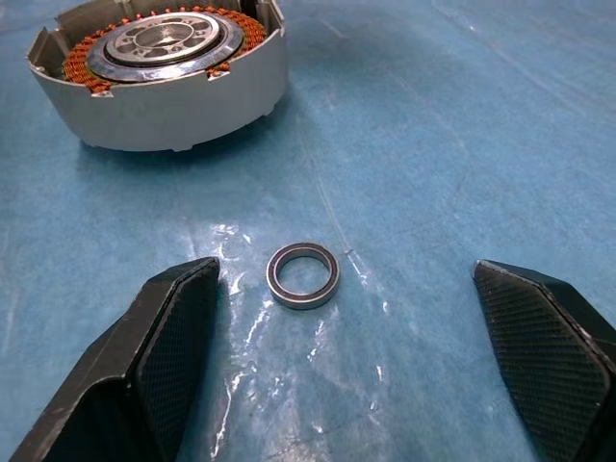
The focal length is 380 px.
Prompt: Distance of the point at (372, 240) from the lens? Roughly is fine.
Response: 11 centimeters

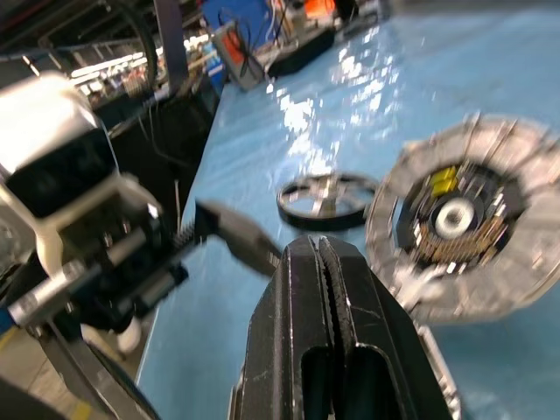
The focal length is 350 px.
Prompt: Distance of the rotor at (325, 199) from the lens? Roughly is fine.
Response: 27 centimeters

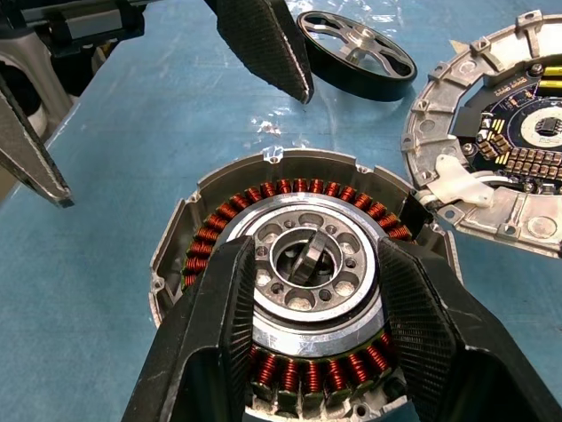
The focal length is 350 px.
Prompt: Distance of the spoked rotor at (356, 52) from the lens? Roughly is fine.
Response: 22 centimeters

